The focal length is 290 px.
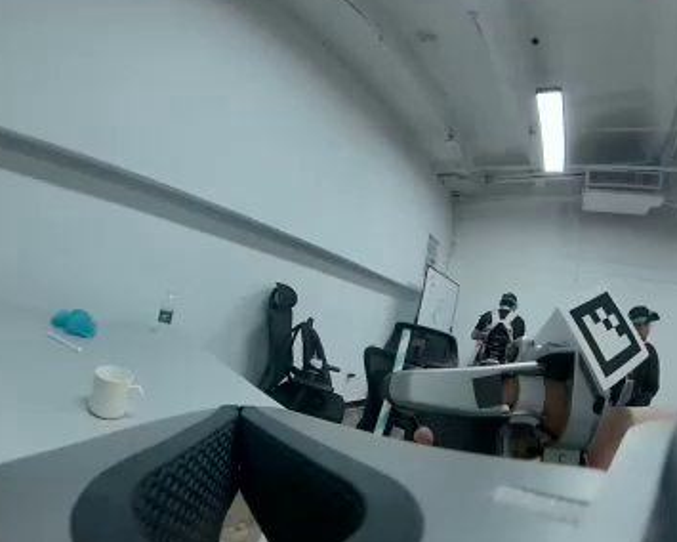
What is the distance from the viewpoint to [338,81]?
86.37 inches

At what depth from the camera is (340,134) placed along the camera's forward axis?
2243mm

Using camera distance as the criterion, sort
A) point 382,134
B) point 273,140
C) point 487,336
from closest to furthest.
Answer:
point 273,140, point 382,134, point 487,336

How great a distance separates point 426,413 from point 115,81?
1.60m

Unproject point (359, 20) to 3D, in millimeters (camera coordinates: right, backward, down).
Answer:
(293, -1837, -1840)

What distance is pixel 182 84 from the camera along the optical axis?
1.19 meters

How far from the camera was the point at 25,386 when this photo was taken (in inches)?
13.60

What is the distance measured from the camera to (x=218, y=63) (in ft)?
4.39

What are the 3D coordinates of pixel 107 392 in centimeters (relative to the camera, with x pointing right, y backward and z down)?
(-43.3, -41.4, 24.9)

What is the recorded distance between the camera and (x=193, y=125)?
1.27 meters

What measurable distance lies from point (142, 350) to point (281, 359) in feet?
3.40

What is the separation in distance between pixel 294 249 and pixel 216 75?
1.27m

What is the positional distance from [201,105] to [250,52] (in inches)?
22.40

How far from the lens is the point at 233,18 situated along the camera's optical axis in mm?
1377

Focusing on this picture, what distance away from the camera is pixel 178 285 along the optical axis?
4.680ft

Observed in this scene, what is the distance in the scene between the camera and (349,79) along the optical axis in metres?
2.31

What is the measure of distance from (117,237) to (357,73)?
2.40 metres

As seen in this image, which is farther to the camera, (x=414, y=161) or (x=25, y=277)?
(x=414, y=161)

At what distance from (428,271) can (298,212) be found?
6.014 ft

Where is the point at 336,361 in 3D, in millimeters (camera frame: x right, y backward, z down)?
(7, -2728, 853)

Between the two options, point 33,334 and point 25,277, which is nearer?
point 33,334

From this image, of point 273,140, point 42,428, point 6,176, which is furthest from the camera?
point 273,140
